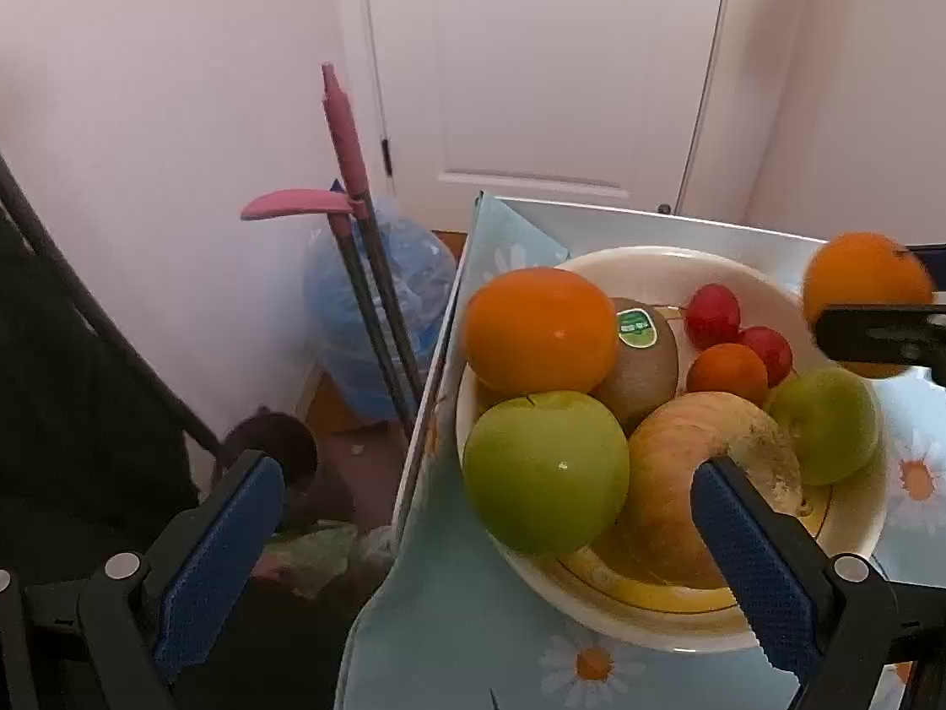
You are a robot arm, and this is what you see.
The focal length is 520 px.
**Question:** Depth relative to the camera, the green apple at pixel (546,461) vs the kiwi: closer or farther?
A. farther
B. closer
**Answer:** B

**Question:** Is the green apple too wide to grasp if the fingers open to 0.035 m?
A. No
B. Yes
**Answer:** B

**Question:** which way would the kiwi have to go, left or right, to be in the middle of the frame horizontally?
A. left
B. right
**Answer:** A

